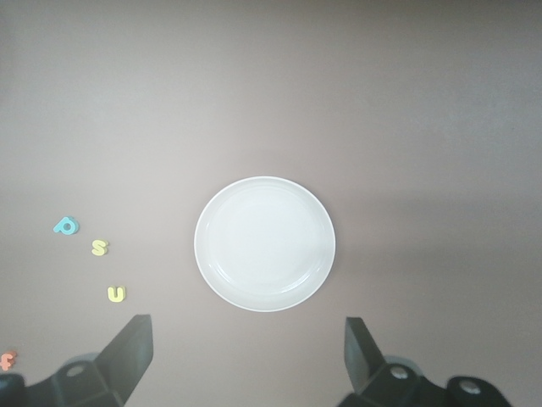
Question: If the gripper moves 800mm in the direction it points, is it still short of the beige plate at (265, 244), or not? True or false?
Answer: false

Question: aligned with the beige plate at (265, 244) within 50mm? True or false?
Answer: true

